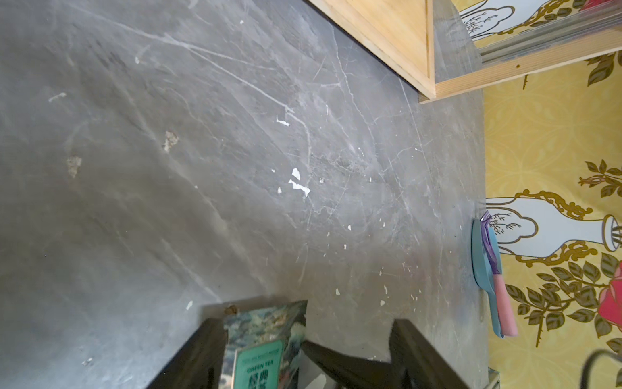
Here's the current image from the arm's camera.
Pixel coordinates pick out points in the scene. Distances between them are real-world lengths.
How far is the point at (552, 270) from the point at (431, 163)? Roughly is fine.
43 centimeters
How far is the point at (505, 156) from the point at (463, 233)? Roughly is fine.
31 centimeters
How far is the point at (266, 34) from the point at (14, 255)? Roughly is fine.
18 centimeters
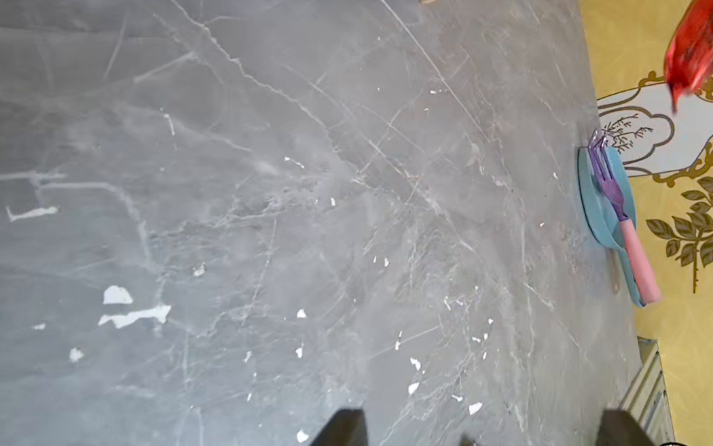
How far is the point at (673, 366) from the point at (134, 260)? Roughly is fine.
74 centimeters
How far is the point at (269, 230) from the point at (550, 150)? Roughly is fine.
35 centimeters
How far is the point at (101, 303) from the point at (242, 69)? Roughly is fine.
12 centimeters
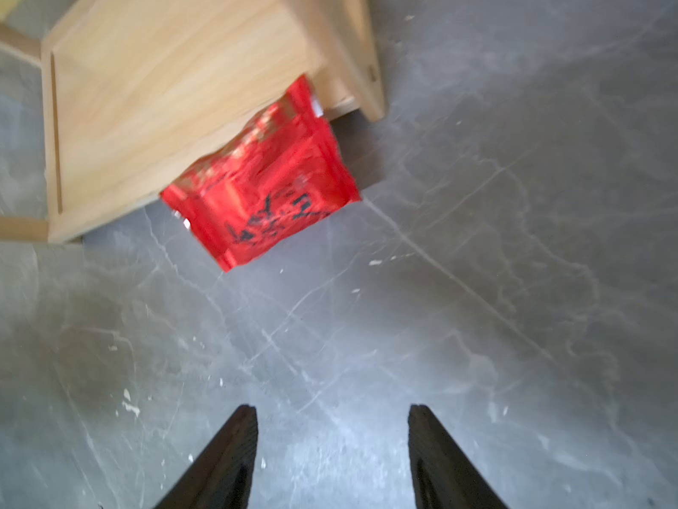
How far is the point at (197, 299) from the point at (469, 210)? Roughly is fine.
19 centimeters
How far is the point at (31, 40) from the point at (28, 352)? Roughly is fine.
30 centimeters
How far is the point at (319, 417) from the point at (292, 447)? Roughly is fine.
3 centimeters
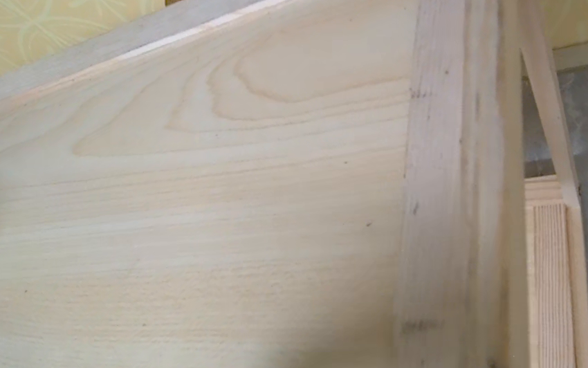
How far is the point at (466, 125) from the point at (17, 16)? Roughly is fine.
51 centimeters
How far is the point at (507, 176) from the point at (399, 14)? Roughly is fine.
7 centimeters
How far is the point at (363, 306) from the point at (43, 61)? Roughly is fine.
22 centimeters
